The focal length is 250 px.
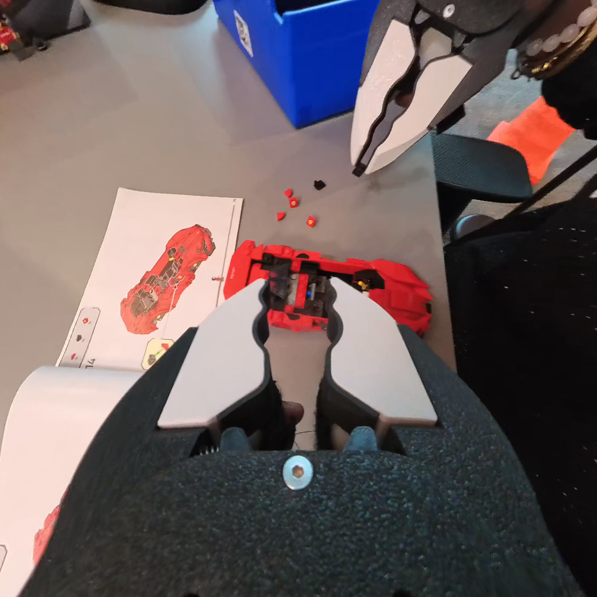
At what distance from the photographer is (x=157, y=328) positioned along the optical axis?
21.3 cm

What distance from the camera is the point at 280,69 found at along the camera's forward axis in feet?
0.836

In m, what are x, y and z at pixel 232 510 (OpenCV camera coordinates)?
(-0.012, 0.038, 0.045)

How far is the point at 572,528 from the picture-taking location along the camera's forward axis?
0.162m

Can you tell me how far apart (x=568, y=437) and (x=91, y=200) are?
0.445m

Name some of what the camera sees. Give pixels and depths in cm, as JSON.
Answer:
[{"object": "part-built red lego car", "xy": [394, 290], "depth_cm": 20.4}, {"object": "blue bin", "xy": [307, 64], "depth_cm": 23.7}, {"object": "open instruction booklet", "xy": [145, 274], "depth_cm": 23.0}, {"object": "black chair", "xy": [478, 168], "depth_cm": 33.4}]

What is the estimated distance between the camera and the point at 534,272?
209 mm

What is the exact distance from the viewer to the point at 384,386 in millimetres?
71

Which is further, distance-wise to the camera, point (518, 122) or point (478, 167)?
point (518, 122)

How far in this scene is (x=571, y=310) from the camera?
0.177 metres

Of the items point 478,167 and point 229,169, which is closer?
point 229,169

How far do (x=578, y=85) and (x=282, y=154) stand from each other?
271 mm

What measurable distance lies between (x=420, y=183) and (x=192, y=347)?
291mm

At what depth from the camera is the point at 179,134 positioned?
289 millimetres

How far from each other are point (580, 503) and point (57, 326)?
1.313 feet

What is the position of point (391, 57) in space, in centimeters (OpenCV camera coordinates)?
(6.9, -17.8, 18.5)

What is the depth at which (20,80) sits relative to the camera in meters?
0.314

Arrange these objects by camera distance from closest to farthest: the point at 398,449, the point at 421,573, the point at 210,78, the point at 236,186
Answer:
1. the point at 421,573
2. the point at 398,449
3. the point at 236,186
4. the point at 210,78
